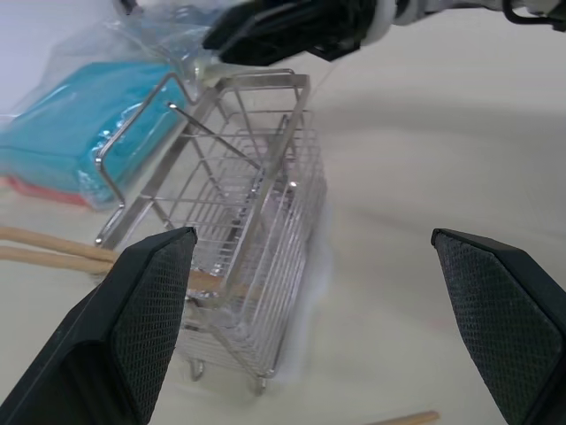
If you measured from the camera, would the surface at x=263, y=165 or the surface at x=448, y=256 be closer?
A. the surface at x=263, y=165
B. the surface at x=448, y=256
B
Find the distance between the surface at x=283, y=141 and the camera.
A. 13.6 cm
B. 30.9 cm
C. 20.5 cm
C
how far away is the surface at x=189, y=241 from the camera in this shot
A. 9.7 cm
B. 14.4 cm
A
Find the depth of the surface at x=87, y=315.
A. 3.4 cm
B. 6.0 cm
B
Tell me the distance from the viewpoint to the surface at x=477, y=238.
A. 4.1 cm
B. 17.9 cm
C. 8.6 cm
C
